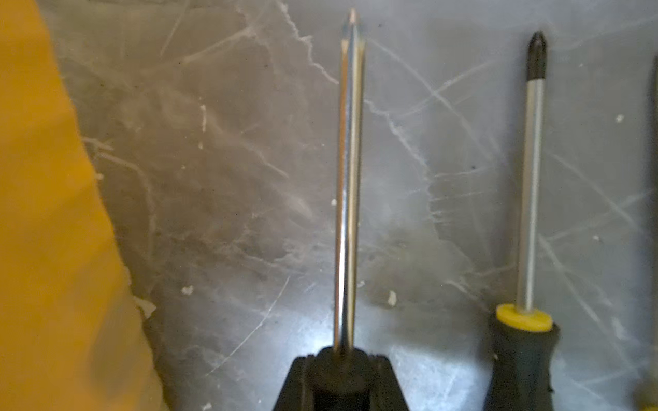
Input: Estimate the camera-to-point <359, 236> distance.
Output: 11.8 centimetres
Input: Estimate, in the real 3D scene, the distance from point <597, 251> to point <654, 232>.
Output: 1.5 centimetres
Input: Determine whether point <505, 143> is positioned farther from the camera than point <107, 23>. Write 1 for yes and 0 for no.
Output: 0
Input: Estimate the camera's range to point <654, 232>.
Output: 10.0 centimetres
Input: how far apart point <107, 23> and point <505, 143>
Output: 14.8 centimetres
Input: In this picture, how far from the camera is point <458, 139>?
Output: 10.7 centimetres
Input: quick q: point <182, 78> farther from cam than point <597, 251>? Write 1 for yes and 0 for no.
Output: 1
